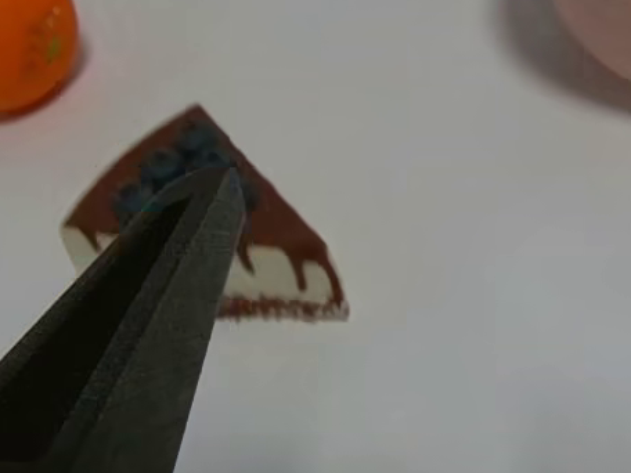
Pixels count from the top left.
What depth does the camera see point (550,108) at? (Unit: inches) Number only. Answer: 15.0
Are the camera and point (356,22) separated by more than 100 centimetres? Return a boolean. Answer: false
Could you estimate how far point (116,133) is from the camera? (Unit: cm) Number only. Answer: 41.3
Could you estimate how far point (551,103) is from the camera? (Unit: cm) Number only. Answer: 38.1
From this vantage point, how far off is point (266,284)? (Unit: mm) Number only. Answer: 312
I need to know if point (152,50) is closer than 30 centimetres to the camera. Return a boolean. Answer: false
